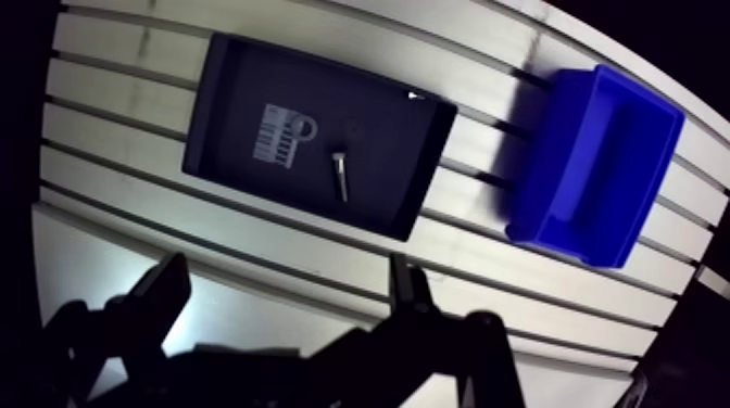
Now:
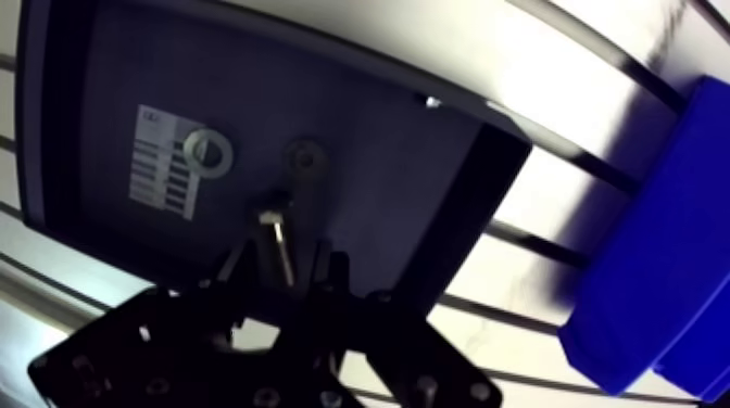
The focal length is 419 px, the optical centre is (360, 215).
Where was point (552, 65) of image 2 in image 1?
[469, 76]
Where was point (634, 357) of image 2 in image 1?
[540, 215]
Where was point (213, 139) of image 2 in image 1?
[307, 120]
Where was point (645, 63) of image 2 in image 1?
[521, 68]
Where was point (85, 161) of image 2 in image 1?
[226, 136]
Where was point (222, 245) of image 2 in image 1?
[306, 182]
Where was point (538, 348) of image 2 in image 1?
[499, 255]
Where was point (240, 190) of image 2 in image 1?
[319, 148]
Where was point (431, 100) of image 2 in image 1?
[411, 94]
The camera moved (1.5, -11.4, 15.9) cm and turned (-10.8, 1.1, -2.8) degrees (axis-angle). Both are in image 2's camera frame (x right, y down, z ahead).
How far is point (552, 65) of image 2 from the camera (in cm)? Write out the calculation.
Match in image 1: (469, 76)
Lens distortion: too large to triangulate
Depth by eye ≈ 15.2 cm
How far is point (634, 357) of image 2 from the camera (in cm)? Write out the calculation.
Match in image 1: (540, 215)
Lens distortion: too large to triangulate
Depth by eye ≈ 14.8 cm
